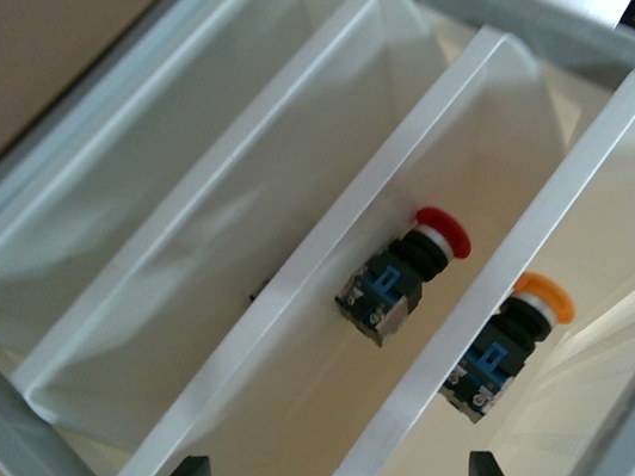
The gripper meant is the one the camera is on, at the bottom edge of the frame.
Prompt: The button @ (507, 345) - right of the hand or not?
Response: yes

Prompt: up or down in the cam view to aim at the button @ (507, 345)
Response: up

